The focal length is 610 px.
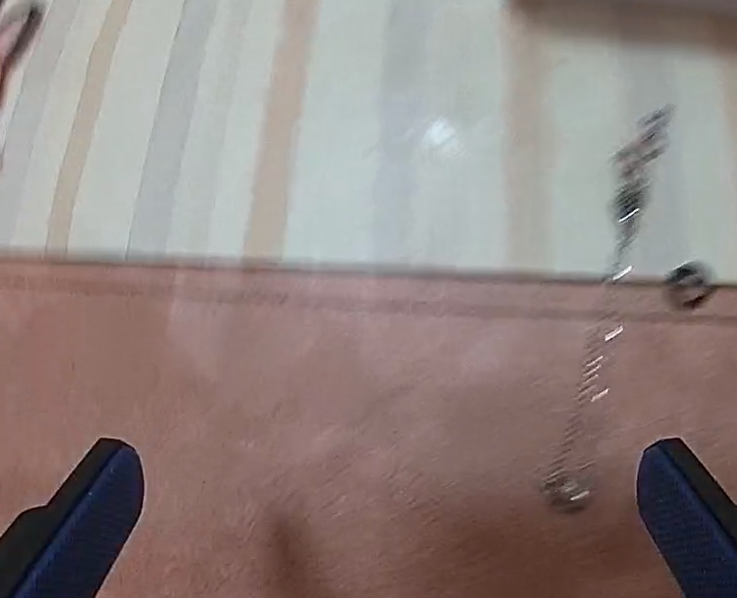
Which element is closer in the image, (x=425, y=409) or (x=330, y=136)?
(x=425, y=409)

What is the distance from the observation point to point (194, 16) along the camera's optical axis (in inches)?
8.50

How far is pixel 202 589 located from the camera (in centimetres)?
17.3

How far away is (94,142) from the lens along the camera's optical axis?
0.694ft

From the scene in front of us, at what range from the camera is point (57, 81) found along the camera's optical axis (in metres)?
0.222

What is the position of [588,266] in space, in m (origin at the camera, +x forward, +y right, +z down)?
(0.174, 0.066, -0.010)

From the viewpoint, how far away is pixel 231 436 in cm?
18.2

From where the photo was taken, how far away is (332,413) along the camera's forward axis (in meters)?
0.178

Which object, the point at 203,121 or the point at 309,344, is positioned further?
the point at 203,121

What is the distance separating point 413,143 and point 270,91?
0.184 ft

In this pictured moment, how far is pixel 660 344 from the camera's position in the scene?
166 mm

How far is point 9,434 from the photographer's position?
7.66 inches

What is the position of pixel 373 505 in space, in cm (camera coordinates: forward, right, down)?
(17.1, 0.1, 6.1)

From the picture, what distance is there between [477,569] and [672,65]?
0.179m

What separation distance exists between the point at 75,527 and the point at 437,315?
0.121 meters

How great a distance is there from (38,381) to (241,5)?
0.163 meters

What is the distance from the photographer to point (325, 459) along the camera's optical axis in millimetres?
176

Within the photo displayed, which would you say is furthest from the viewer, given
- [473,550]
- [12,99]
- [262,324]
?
[12,99]

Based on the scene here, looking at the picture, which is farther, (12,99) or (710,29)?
(12,99)

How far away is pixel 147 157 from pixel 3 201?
0.073m

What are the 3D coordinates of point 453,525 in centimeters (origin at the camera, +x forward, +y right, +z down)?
(16.6, 2.4, 6.7)

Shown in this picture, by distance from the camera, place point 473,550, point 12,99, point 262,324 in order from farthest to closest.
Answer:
point 12,99 → point 262,324 → point 473,550

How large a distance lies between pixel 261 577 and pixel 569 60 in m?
0.198
